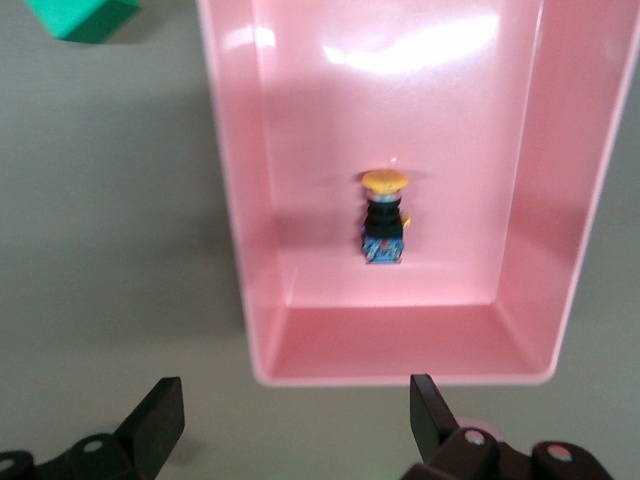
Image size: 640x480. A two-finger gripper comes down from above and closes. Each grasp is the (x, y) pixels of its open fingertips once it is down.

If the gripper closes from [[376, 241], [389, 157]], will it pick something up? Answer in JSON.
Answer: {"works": false, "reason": "finger_hits_object"}

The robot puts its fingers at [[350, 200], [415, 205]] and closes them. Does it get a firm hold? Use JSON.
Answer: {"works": true}

